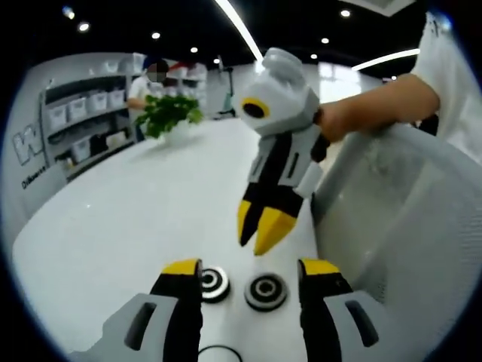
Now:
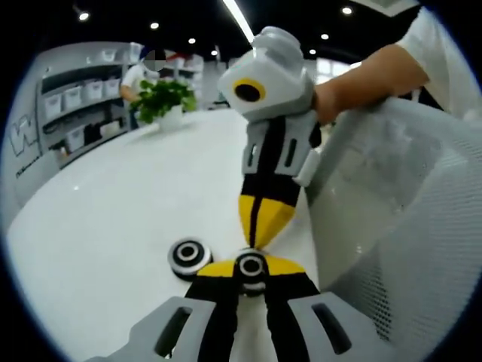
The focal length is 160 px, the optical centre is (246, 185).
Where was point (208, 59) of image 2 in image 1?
[211, 68]
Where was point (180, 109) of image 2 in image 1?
[186, 123]
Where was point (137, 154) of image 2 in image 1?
[146, 170]
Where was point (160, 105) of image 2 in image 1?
[166, 120]
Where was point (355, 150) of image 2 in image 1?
[363, 167]
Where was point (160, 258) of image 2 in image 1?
hidden
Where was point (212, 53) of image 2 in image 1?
[214, 61]
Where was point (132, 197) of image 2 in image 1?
[146, 219]
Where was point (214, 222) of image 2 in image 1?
[229, 246]
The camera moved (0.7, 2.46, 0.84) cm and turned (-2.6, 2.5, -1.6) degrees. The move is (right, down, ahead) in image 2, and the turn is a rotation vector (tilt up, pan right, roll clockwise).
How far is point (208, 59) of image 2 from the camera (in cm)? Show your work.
Match in image 1: (211, 68)
Lens distortion: too large to triangulate
Depth ≈ 376.9 cm
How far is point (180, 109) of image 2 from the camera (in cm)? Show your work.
Match in image 1: (186, 123)
Lens distortion: too large to triangulate
Depth ≈ 71.8 cm
